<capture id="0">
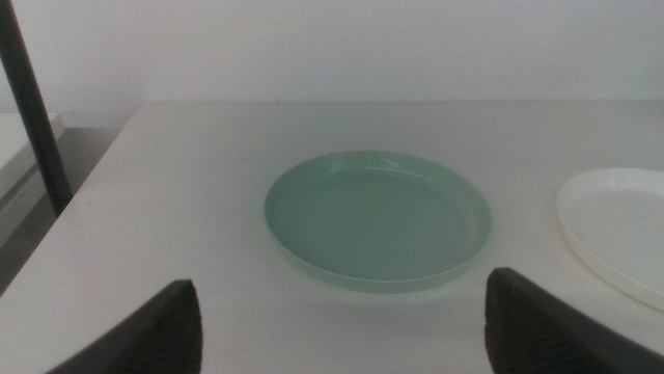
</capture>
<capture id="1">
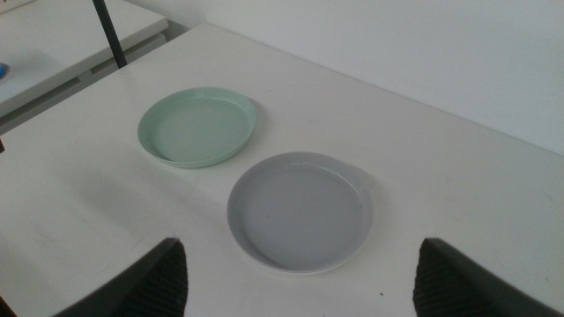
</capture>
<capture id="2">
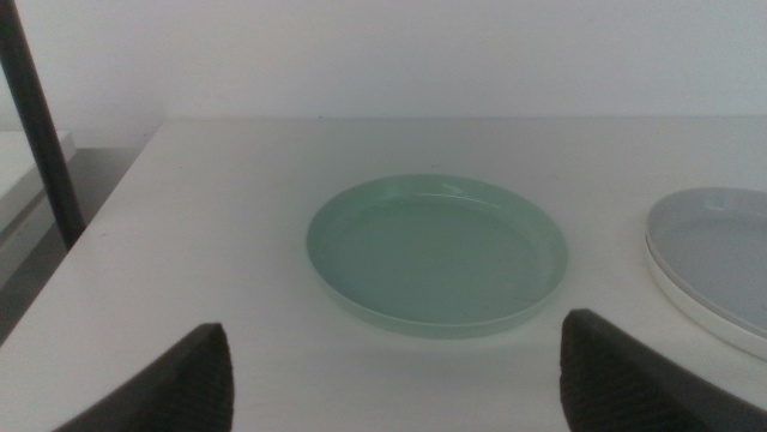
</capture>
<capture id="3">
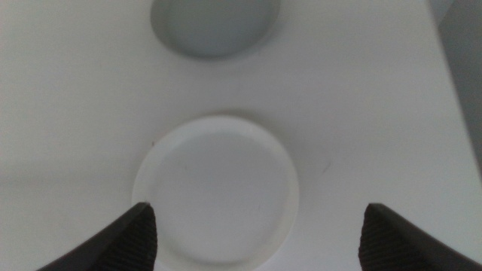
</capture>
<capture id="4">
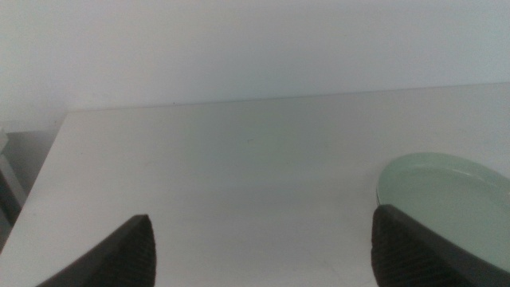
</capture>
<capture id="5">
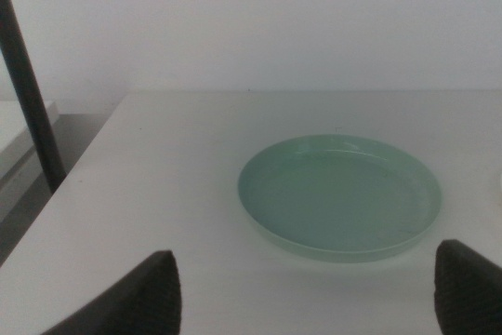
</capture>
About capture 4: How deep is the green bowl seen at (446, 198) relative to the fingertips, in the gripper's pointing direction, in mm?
306

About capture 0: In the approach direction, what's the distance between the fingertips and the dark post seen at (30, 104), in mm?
270

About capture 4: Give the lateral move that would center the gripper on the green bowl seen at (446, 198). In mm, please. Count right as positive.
+241

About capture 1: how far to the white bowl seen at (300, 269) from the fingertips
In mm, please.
359

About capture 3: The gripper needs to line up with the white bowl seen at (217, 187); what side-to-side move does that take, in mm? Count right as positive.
-36

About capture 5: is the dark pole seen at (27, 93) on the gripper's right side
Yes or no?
No.

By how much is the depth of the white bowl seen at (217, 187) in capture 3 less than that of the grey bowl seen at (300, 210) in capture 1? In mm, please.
124

